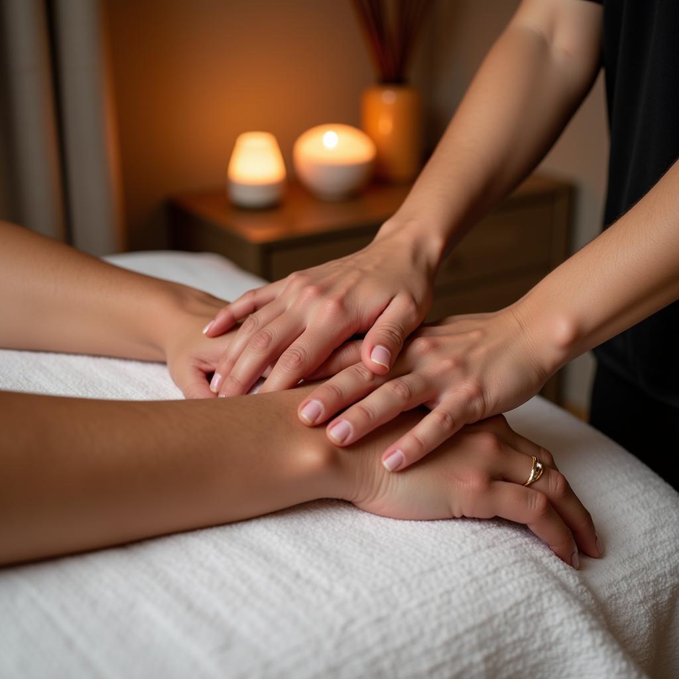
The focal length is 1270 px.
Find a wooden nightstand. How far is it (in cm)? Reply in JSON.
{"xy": [361, 217], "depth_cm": 158.1}
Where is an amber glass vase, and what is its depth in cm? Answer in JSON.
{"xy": [394, 130], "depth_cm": 170.9}
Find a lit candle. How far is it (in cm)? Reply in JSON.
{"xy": [333, 160], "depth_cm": 161.0}
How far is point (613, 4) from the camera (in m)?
1.078
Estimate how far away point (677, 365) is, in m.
1.074
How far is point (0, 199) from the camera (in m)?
1.493
